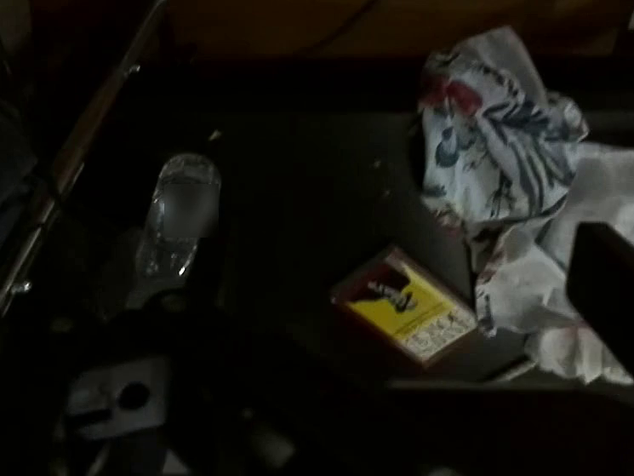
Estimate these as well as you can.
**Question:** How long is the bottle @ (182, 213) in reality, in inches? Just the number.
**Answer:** 5.4

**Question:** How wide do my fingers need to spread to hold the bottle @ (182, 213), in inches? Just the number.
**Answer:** 2.5

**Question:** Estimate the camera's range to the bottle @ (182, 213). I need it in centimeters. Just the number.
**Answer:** 63.1

